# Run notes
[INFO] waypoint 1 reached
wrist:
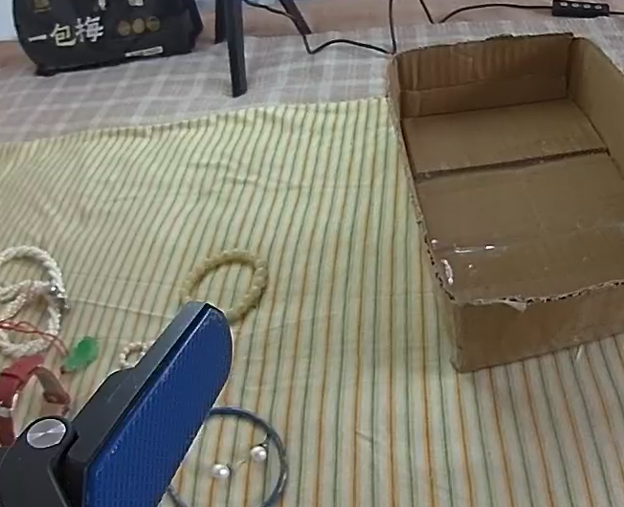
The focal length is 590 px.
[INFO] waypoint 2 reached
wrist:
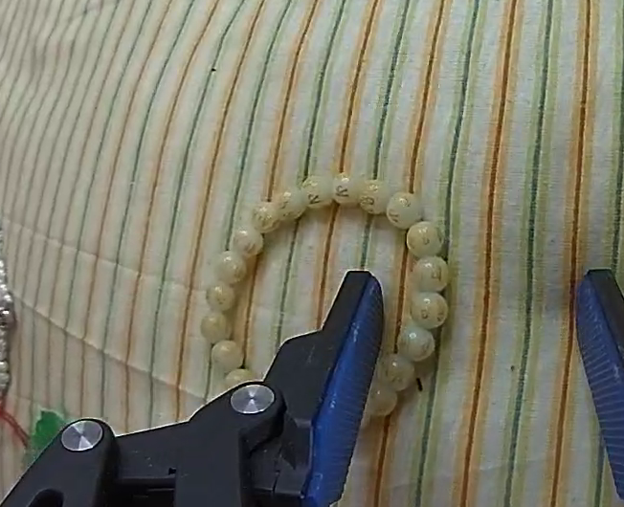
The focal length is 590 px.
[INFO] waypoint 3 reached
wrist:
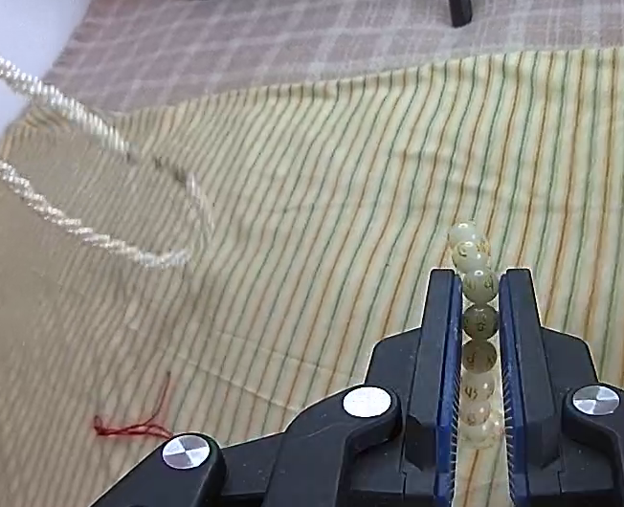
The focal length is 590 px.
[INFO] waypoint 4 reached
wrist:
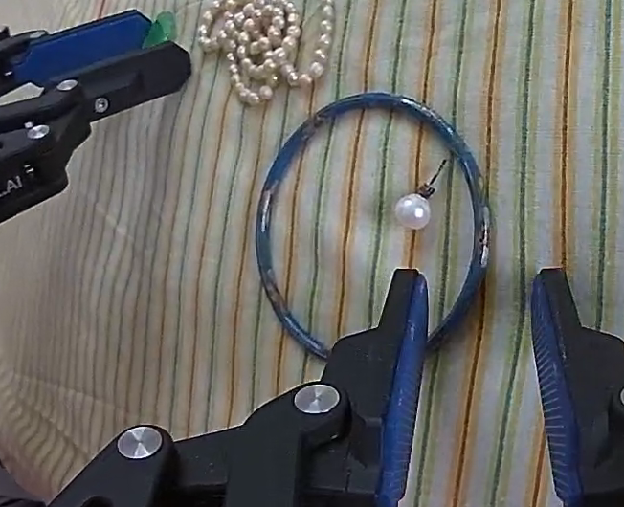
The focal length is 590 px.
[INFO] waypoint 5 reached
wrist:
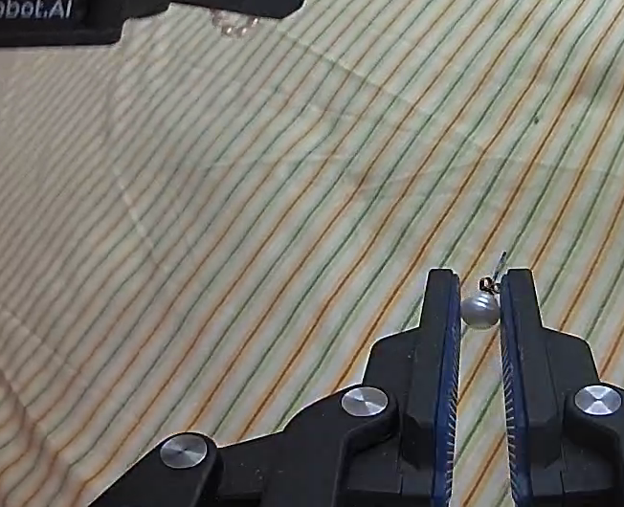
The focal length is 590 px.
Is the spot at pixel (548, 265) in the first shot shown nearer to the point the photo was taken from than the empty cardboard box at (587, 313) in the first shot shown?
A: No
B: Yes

A

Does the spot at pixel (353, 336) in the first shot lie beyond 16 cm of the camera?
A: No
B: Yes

B

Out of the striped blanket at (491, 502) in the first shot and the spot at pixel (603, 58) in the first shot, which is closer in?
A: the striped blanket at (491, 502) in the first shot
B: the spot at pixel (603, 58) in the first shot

A

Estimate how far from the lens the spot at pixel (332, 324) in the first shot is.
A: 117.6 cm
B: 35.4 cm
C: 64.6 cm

B

